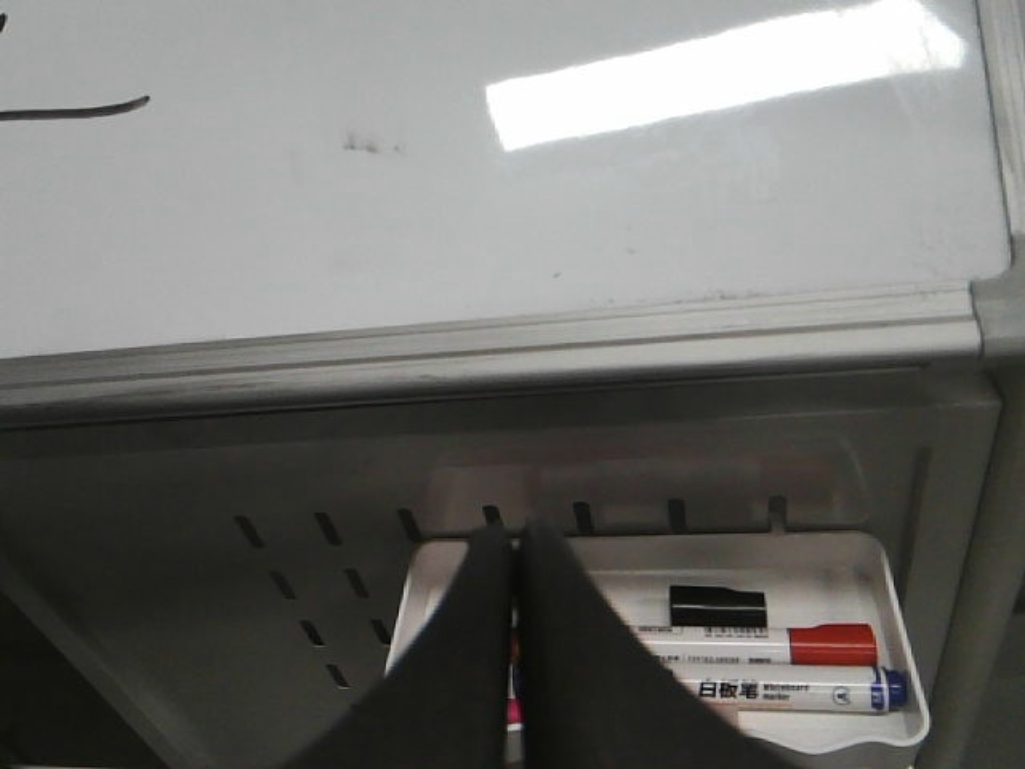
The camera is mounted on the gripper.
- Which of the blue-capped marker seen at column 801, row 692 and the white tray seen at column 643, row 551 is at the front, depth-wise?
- the blue-capped marker
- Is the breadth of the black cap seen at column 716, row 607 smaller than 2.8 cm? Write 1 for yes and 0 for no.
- 1
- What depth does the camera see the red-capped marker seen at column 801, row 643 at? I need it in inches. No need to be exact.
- 12 in
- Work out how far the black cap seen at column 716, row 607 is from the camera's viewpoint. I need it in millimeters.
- 321 mm
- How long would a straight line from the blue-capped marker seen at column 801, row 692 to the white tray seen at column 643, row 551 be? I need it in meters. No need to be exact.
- 0.08 m
